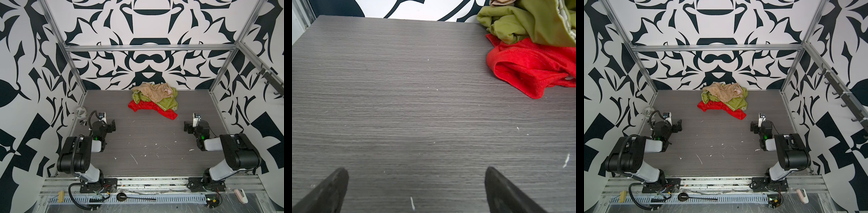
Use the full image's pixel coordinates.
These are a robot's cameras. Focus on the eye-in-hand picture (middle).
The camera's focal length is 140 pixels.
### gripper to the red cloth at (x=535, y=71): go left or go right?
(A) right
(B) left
A

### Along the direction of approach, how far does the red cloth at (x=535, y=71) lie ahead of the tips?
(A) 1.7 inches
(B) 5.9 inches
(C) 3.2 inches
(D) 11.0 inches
B

